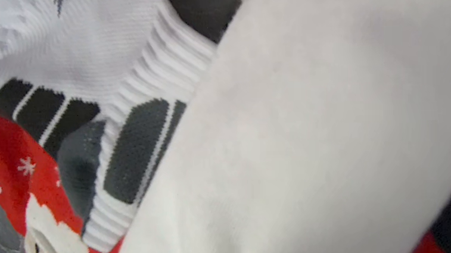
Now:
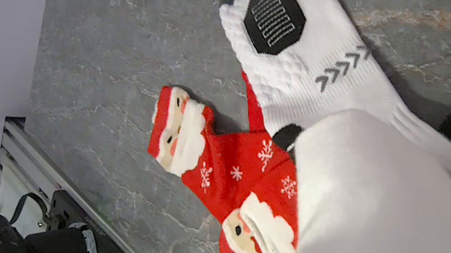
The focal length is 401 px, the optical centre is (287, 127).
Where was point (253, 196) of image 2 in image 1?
[33, 199]
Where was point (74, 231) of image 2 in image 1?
out of view
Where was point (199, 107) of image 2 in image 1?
out of view
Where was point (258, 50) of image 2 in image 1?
out of view
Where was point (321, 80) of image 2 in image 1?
out of view
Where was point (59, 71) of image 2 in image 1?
out of view
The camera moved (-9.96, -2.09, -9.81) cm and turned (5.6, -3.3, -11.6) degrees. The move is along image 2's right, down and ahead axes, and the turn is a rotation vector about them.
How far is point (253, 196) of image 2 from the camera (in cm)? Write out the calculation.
Same point in image 1: (33, 199)
Lens distortion: small
Without the rotation = (33, 199) rotated by (-5.6, 3.3, 11.6) degrees = (48, 187)
Parallax in x = 48 − 253 = -205 px
Pixels from centre = 48 − 287 = -239 px
Depth = (focal length × move right − pixels from centre × move ahead) ÷ parallax = (401 × (-9.96) − (-239) × (-9.81)) ÷ (-205) = (-3993.96 − 2344.59) ÷ (-205) = -6338.55 ÷ (-205) = 30.9 cm
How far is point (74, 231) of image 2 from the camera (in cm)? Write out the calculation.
Same point in image 1: out of view, so can't triangulate
Estimated depth ≈ 46.4 cm
